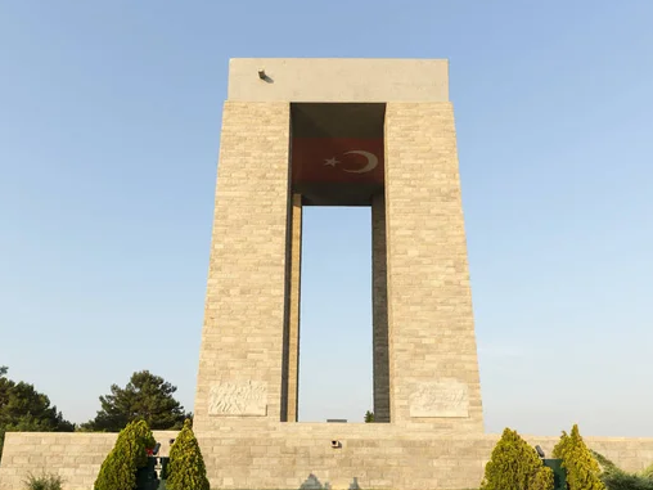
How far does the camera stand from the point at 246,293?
1914cm

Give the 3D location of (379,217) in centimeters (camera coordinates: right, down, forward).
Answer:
(254, -129, 2788)

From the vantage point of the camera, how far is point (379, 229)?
27497 mm

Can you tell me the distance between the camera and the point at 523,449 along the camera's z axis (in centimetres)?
1194

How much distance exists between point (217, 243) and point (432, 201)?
7.53m

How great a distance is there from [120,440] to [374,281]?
16.3m

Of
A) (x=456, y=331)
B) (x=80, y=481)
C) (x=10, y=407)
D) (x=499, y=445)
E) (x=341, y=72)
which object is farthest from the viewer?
(x=10, y=407)

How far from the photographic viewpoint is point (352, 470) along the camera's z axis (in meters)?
15.8

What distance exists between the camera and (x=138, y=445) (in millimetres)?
11950

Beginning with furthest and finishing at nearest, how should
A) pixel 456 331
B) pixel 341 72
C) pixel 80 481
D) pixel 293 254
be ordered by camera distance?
pixel 293 254 > pixel 341 72 > pixel 456 331 > pixel 80 481

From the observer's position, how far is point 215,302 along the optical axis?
1903 centimetres

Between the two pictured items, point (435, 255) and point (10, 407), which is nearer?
point (435, 255)

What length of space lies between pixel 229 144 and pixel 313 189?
25.6ft

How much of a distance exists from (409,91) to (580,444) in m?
14.2

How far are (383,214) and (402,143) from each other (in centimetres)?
694

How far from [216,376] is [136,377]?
90.7 feet

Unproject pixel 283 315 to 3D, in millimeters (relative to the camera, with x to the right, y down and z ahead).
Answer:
(-1376, 2262, 18909)

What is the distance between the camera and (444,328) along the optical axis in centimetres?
1866

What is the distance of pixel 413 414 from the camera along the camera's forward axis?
17.7 metres

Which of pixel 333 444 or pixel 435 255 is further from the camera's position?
pixel 435 255

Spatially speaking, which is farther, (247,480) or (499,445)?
(247,480)

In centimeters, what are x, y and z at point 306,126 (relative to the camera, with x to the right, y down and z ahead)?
(-79, -475, 2356)

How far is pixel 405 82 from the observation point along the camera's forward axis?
22.1 m
